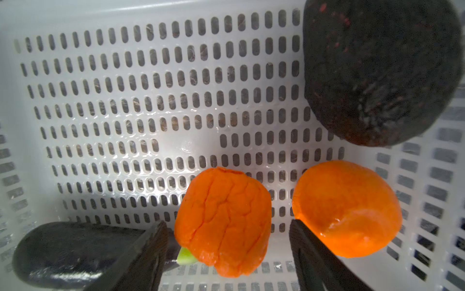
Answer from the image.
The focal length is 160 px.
Is nudging the eggplant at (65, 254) to the right in the camera frame the way to close the gap between it and the gripper? Answer in JSON. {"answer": "yes"}
Which of the image's two halves, right or left, should you print if you want the eggplant in the print? Answer in JSON. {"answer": "left"}
